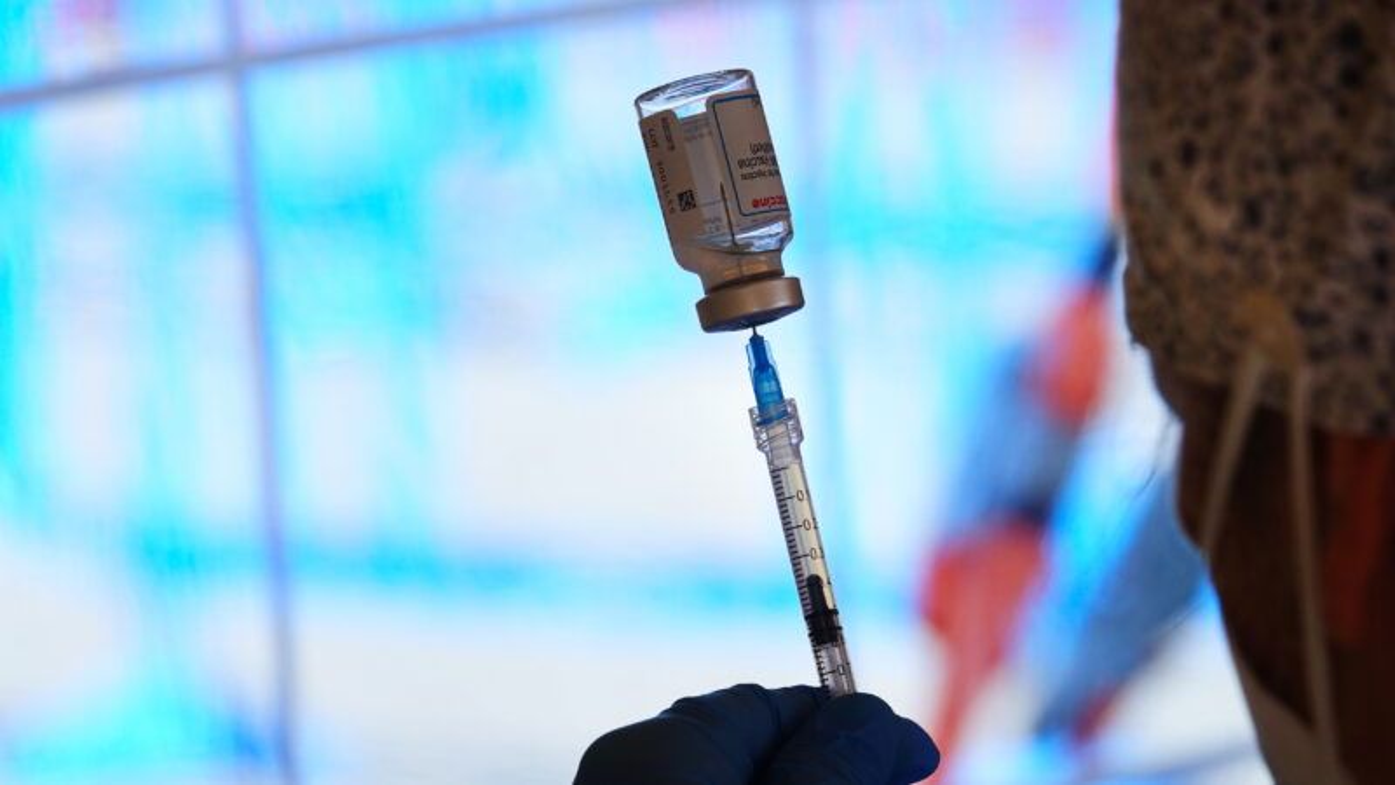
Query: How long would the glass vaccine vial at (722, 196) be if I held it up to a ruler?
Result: 4.7 centimeters.
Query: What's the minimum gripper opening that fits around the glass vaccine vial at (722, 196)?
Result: 2.3 centimeters.
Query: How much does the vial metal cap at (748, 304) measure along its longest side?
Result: 2.0 centimeters.
